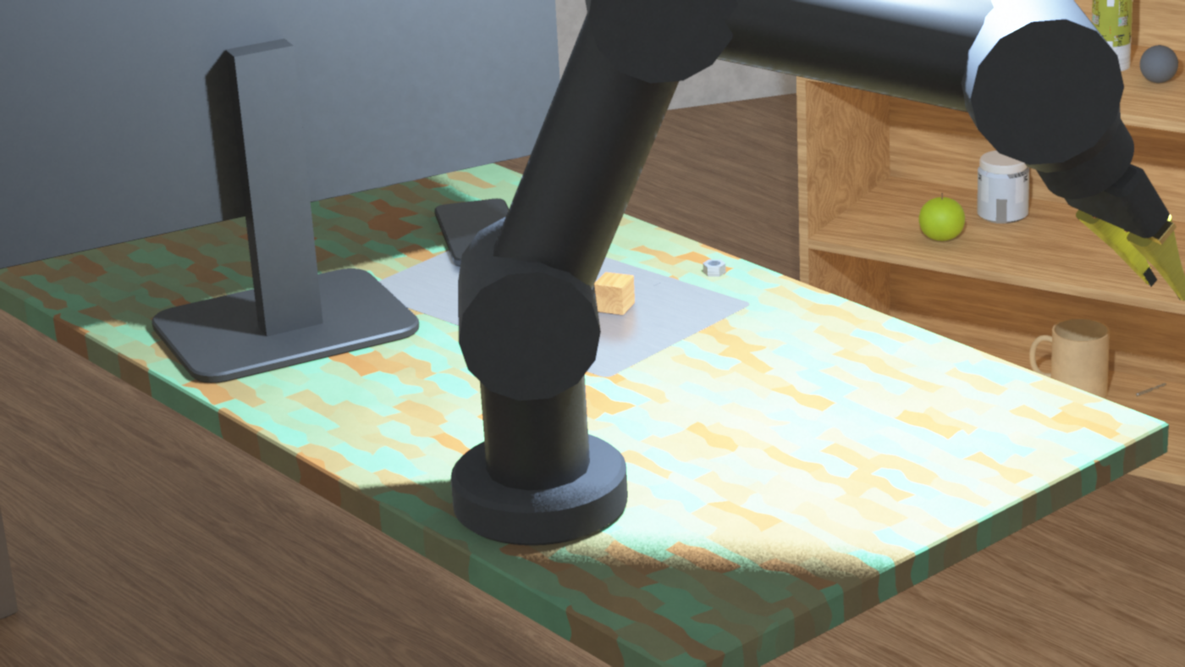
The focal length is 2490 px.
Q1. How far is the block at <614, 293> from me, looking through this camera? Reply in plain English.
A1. Roughly 7.6 feet from the viewpoint.

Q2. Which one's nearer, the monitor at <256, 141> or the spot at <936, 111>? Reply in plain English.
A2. That would be the monitor at <256, 141>.

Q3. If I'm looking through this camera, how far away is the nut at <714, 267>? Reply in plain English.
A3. Somewhere near 7.8 feet.

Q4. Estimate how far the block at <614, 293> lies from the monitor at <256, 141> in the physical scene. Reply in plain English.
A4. Just about 1.2 feet.

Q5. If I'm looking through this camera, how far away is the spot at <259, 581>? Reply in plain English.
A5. It's about 12.1 feet away.

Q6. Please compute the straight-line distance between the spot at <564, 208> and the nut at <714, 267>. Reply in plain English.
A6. 1.8 feet or so.

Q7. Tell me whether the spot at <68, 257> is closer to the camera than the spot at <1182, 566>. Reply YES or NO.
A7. YES

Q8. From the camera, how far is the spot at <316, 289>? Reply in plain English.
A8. 7.6 feet from the camera.

